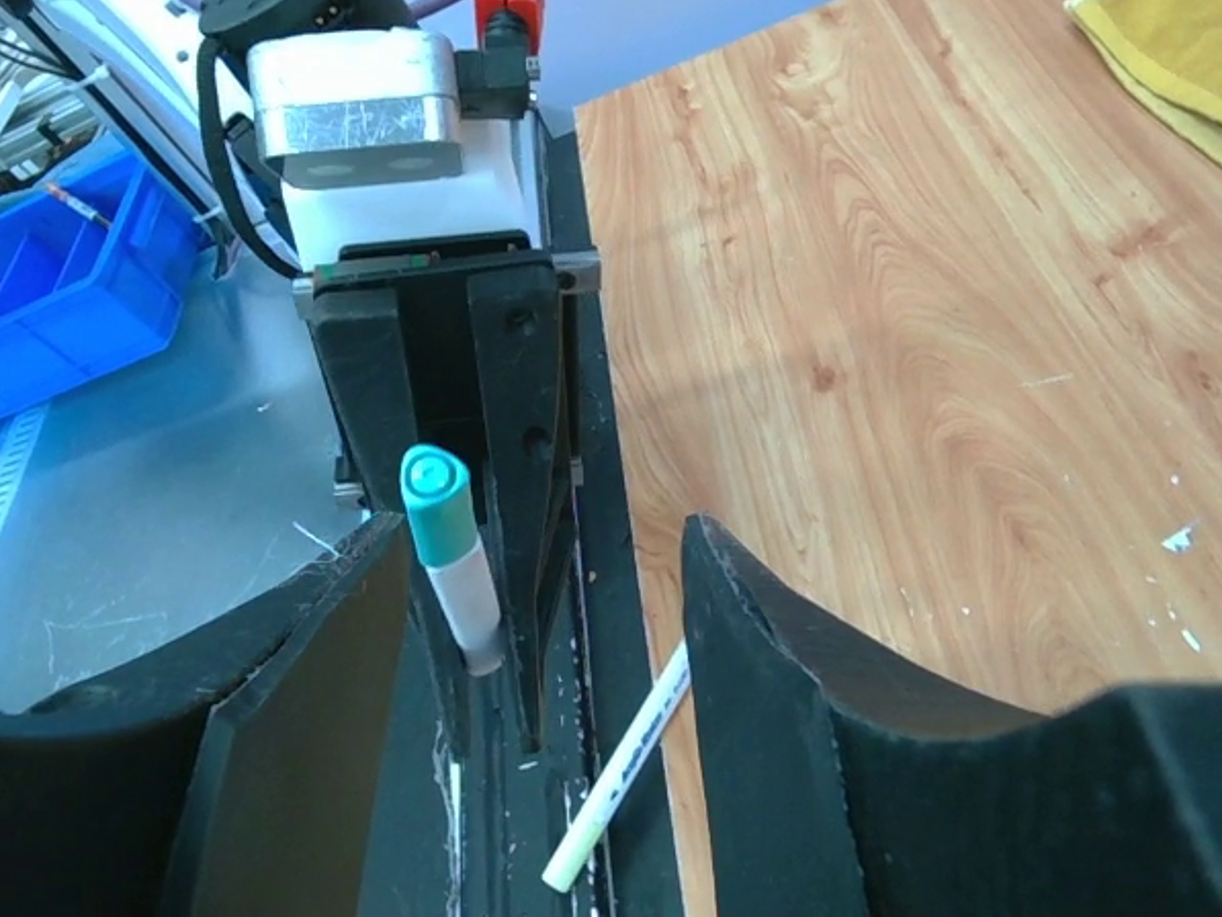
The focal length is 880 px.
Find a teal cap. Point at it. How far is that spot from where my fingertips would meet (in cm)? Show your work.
Where the fingertips would meet: at (545, 536), depth ≈ 14.9 cm
Teal cap: at (434, 475), depth ≈ 16.0 cm
Ahead = object depth − fingertip depth = 16.0 − 14.9 = 1.1 cm
Right of the fingertips ≈ -2.0 cm
Down from the fingertips ≈ -1.0 cm
Distance = √(ahead² + right² + down²) = √(1.1² + (-2.0)² + (-1.0)²) = 2.5 cm
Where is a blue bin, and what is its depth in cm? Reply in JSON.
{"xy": [37, 342], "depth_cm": 70.1}
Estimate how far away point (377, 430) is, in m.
0.222
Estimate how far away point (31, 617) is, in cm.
59.6
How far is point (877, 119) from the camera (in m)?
0.561
